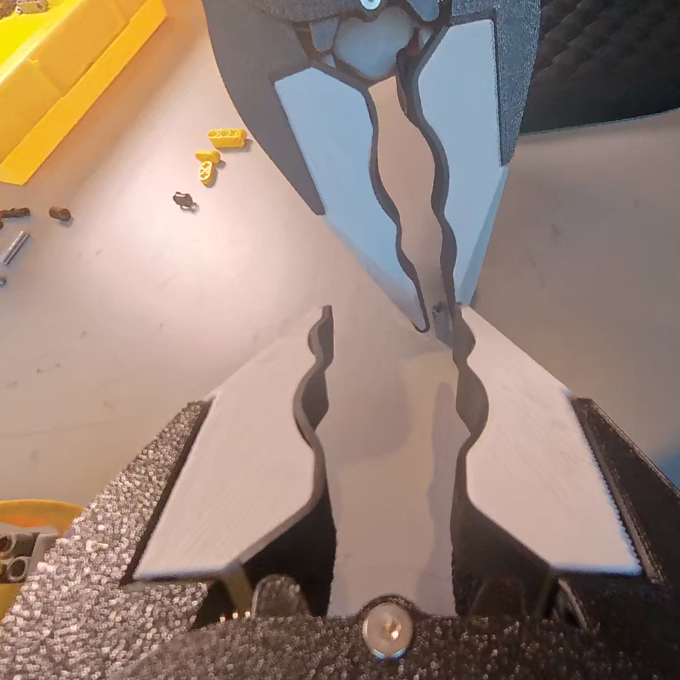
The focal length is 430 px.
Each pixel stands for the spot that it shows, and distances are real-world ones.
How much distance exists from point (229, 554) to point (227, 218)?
22.8 centimetres

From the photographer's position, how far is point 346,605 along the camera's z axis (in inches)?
6.23

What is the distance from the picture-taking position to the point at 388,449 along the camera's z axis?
180 mm

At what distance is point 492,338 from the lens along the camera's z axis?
4.35 inches

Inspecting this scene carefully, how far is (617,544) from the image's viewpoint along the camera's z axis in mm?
59

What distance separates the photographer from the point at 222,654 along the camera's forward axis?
51mm

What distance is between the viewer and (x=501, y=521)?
6.5cm

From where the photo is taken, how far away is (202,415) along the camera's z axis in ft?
0.307

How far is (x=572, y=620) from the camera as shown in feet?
0.182

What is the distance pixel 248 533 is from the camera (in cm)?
6.9

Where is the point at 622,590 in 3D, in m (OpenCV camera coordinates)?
(0.039, 0.035, 0.054)

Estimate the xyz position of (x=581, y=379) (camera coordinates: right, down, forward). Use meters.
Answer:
(0.104, 0.017, 0.170)

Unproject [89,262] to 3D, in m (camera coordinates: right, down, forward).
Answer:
(-0.140, -0.043, 0.276)

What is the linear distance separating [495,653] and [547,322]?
0.165m
